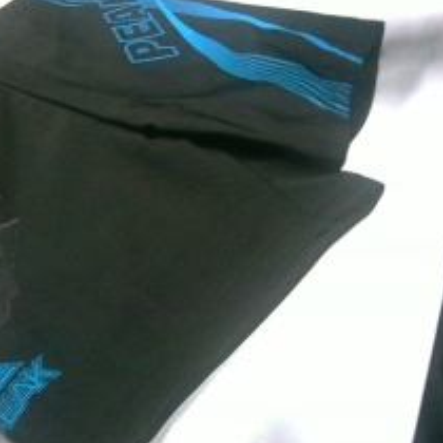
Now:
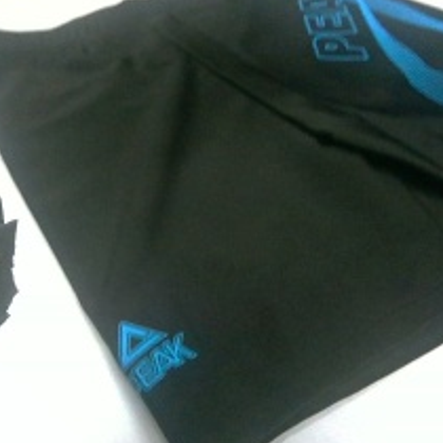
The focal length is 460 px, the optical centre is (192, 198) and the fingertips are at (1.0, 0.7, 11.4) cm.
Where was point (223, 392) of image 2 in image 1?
[94, 400]
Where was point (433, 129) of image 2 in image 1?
[245, 102]
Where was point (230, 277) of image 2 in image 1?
[82, 284]
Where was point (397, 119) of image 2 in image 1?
[213, 100]
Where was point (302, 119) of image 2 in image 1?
[126, 119]
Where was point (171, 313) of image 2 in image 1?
[25, 339]
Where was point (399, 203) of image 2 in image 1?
[230, 172]
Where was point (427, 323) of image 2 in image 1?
[278, 272]
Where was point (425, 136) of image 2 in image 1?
[239, 108]
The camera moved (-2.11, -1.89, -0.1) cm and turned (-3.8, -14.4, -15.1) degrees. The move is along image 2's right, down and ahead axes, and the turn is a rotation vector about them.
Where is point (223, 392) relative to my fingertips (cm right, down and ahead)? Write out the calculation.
In image 1: (94, 400)
Lens distortion: small
Corrected for the turn = (94, 400) rotated by (3.8, 14.4, 15.1) degrees = (168, 343)
Shift in x = 168 - 223 = -55 px
Pixels from centre = 168 - 192 = -24 px
Depth = (focal length * move right - pixels from centre * move ahead) / shift = (460 * (-2.11) - (-24) * (-0.1)) / (-55) = (-970.6 - 2.4) / (-55) = -973 / (-55) = 17.7 cm
Right of the camera = (x - centre x) * depth / focal length = (223 - 192) * 17.7 / 460 = 1.2 cm
Down from the camera = (y - centre y) * depth / focal length = (392 - 198) * 17.7 / 460 = 7.5 cm
Offset = (right, down, depth) - fingertips = (1.2, 7.5, 17.7) - (1.0, 0.7, 11.4) = (0.2, 6.8, 6.3) cm
Is that point where the fingertips would close? no
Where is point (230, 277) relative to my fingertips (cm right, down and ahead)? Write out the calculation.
In image 1: (82, 284)
Lens distortion: small
Corrected for the turn = (82, 284) rotated by (3.8, 14.4, 15.1) degrees = (185, 235)
Shift in x = 185 - 230 = -45 px
Pixels from centre = 185 - 192 = -7 px
Depth = (focal length * move right - pixels from centre * move ahead) / shift = (460 * (-2.11) - (-7) * (-0.1)) / (-45) = (-970.6 - 0.7) / (-45) = -971.3 / (-45) = 21.6 cm
Right of the camera = (x - centre x) * depth / focal length = (230 - 192) * 21.6 / 460 = 1.8 cm
Down from the camera = (y - centre y) * depth / focal length = (277 - 198) * 21.6 / 460 = 3.7 cm
Offset = (right, down, depth) - fingertips = (1.8, 3.7, 21.6) - (1.0, 0.7, 11.4) = (0.8, 3.0, 10.2) cm
Is that point where the fingertips would close? no
